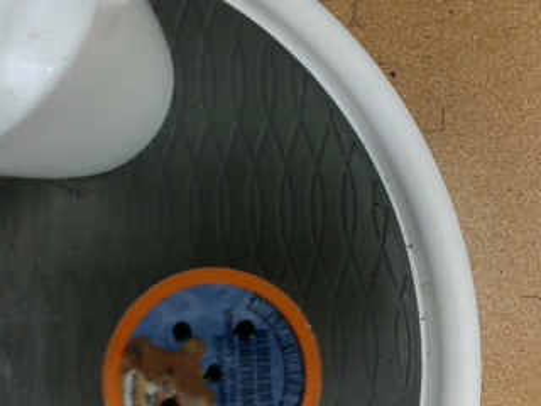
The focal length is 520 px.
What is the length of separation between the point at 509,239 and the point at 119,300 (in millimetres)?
268

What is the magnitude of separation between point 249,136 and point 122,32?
6.4 centimetres

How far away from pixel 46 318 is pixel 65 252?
0.021 meters

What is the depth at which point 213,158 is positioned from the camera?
0.169 m

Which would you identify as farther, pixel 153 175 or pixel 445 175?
pixel 445 175

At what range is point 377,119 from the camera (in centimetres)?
16.1

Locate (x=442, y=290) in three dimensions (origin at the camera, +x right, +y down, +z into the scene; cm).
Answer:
(5.0, 2.7, 15.8)

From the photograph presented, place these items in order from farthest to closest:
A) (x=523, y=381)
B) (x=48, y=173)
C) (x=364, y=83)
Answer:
(x=523, y=381) → (x=364, y=83) → (x=48, y=173)

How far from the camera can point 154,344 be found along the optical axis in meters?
0.124

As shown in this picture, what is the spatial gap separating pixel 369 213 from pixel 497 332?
0.219 meters

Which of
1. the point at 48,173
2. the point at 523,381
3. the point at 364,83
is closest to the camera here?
the point at 48,173

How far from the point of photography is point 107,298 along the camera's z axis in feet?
0.546

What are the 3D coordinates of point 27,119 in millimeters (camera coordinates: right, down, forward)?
(-44, -15, 92)

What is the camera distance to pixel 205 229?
0.168 metres

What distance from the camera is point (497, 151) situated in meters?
0.347

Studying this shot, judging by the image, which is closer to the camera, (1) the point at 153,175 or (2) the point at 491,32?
(1) the point at 153,175

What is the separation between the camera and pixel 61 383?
164mm

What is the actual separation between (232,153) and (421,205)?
0.204 ft

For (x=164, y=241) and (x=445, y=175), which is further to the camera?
(x=445, y=175)

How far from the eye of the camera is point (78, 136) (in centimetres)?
12.1

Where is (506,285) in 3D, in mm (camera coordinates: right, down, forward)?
(148, 54, 340)

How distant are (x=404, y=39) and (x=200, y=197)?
0.790ft

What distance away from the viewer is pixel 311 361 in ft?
0.398
